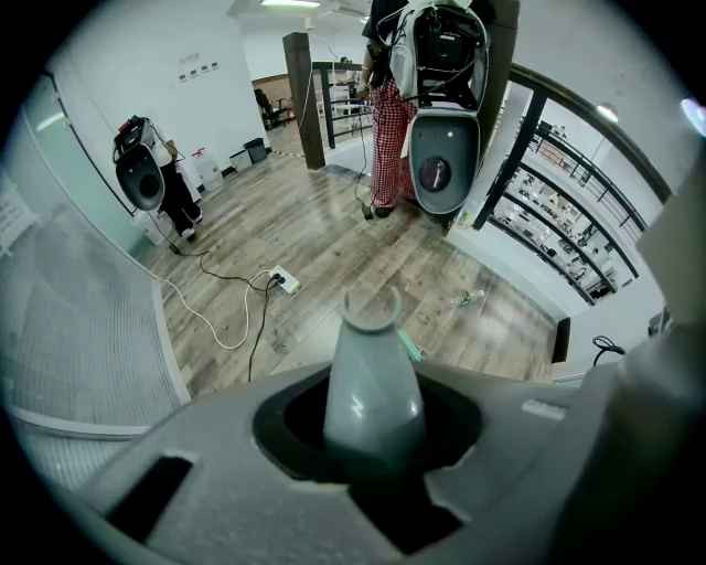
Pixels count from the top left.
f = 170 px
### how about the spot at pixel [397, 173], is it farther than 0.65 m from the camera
yes

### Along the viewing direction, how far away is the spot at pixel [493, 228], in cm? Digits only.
90.1

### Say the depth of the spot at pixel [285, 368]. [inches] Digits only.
25.8

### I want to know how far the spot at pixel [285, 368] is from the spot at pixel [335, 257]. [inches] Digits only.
24.5

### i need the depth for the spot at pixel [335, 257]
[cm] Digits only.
93.5

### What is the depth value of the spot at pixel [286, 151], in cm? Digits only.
191.5

